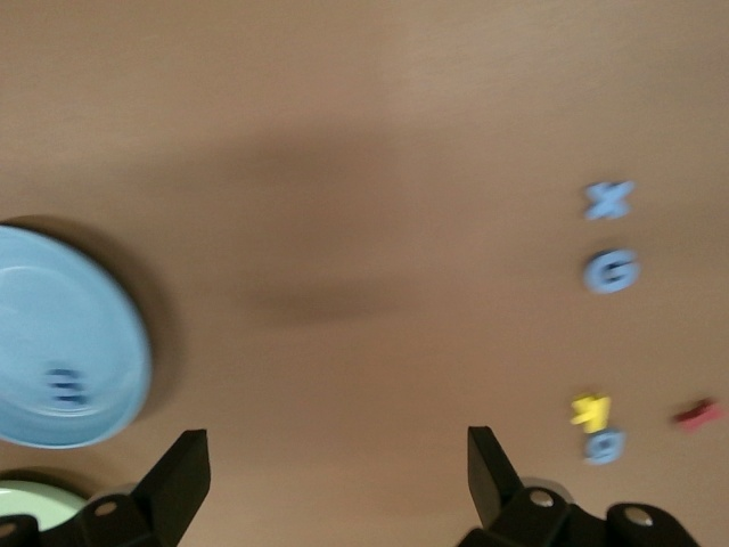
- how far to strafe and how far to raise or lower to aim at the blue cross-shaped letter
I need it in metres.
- Right by 0.175 meters / up by 0.099 meters
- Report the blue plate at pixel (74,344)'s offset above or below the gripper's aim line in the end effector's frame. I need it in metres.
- Down by 0.021 meters
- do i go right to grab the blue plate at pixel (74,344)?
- No
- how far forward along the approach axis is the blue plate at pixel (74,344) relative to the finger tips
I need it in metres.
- 0.200 meters
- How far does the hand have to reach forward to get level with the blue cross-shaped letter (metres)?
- 0.145 meters
